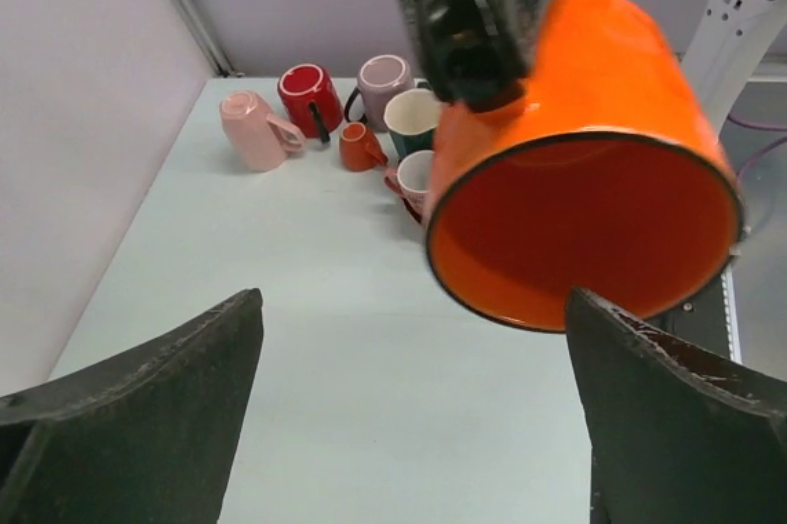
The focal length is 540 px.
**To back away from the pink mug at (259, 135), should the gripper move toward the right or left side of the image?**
right

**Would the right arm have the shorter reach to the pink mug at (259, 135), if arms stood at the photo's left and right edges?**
no

